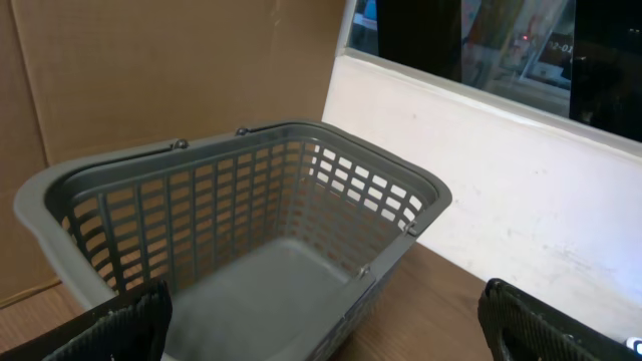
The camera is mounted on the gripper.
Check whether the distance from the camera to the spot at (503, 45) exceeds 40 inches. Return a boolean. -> false
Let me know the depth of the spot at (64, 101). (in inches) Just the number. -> 16.0
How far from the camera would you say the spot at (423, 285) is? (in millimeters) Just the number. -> 682
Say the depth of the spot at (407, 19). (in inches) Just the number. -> 28.4
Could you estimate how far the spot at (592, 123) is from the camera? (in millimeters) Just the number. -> 576
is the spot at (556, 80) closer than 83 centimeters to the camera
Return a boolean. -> true
